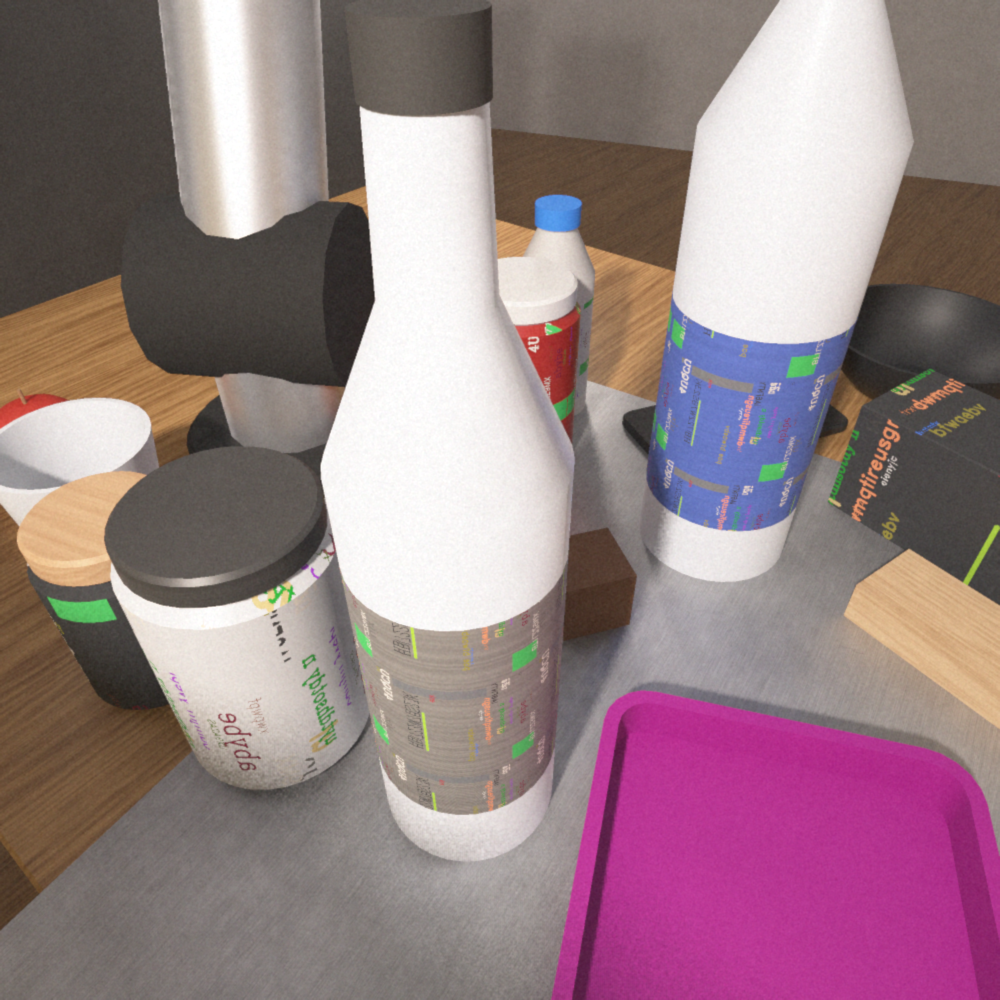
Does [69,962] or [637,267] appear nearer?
[69,962]

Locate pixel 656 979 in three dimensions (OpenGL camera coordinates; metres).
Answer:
(0.059, -0.179, -0.285)

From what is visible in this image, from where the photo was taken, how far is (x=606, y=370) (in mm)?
625

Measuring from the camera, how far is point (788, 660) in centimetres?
40.0

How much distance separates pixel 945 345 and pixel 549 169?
300.7 centimetres

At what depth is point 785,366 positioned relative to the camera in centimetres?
35.0

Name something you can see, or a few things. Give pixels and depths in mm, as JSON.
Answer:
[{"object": "block", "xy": [597, 585], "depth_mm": 390}, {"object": "bottle", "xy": [447, 455], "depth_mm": 194}]

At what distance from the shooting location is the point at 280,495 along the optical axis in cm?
29.4

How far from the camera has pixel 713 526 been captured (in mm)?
418

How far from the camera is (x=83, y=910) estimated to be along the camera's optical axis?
0.308m

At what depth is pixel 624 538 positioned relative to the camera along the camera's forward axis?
0.472 meters

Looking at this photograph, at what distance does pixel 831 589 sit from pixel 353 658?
0.903 ft

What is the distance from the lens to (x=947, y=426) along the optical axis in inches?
16.87

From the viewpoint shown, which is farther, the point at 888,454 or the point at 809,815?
the point at 888,454

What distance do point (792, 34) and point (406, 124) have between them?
21.0 centimetres

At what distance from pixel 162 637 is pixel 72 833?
129mm

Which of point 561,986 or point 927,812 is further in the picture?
point 927,812

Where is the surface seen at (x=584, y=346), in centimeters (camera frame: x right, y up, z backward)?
(6.0, 10.9, -54.1)
